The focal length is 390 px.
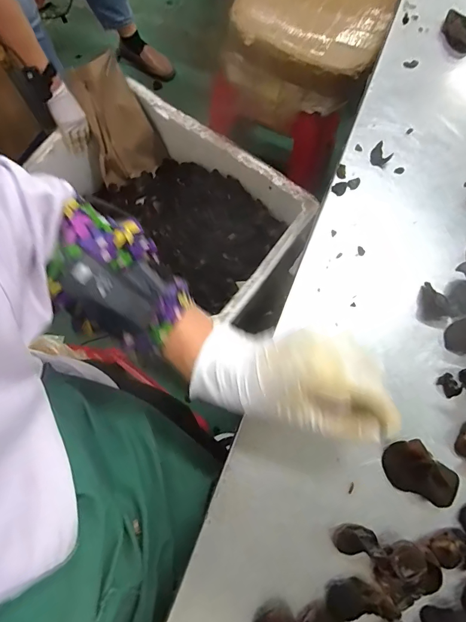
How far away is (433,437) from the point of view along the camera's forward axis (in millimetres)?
367

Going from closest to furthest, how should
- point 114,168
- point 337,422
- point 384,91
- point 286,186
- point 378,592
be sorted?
point 337,422
point 378,592
point 384,91
point 286,186
point 114,168

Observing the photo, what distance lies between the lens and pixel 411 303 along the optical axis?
40.6 cm

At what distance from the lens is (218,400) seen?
0.32 metres

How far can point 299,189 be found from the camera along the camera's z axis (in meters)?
0.97

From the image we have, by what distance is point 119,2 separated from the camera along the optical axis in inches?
49.70

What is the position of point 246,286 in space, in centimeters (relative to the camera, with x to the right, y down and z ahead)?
(3.2, -5.9, 90.0)

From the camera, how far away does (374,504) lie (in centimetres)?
35.5

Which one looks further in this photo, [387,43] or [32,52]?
[32,52]

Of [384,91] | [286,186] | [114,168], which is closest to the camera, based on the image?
[384,91]

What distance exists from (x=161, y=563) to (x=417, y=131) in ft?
1.78

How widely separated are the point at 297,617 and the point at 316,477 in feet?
0.34

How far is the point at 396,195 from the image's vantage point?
0.43 meters

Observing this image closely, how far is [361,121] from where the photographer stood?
457 mm

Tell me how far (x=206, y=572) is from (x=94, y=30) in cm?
182.3

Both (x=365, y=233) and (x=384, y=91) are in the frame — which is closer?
(x=365, y=233)

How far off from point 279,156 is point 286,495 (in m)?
1.22

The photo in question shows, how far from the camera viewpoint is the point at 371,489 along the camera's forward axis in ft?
1.17

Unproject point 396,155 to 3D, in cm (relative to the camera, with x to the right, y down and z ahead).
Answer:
(19.1, -18.2, 44.2)

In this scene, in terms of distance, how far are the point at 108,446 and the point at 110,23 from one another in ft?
5.04

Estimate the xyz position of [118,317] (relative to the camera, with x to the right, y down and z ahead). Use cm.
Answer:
(-8.2, 0.4, 27.9)

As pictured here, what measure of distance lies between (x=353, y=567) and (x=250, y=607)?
0.09 metres
